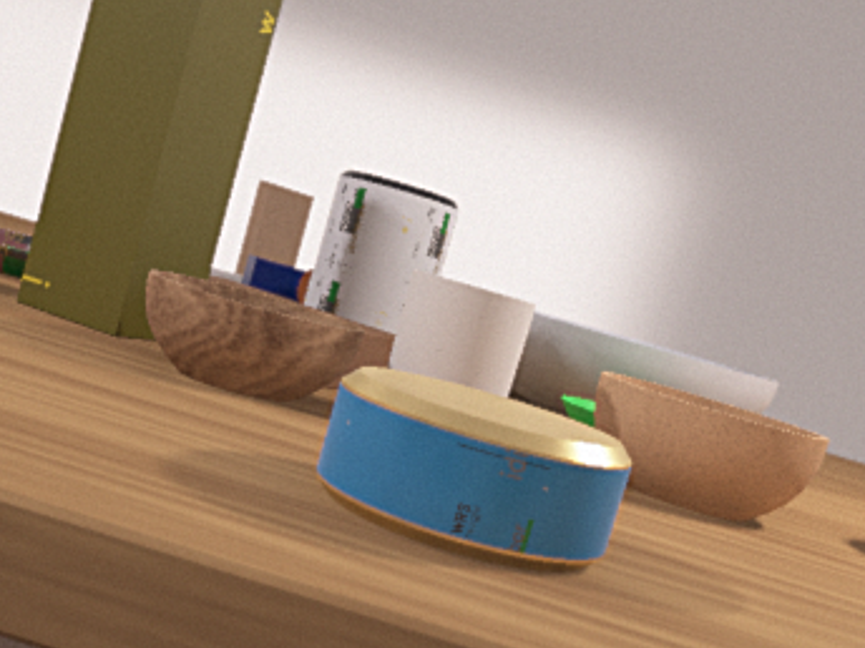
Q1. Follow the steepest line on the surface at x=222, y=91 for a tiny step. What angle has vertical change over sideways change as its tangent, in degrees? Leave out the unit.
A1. 90

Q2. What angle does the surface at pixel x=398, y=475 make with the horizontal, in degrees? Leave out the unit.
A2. 90

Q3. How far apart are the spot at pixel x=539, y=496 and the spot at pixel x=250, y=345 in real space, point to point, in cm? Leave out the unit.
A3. 17.7

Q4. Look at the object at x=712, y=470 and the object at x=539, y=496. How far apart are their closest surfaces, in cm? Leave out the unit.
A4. 12.1

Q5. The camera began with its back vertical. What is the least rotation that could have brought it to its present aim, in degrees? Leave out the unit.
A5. 3

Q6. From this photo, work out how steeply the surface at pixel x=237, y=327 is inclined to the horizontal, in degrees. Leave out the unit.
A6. 80

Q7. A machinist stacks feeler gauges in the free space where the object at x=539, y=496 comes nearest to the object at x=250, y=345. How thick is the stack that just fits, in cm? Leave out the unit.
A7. 8.7

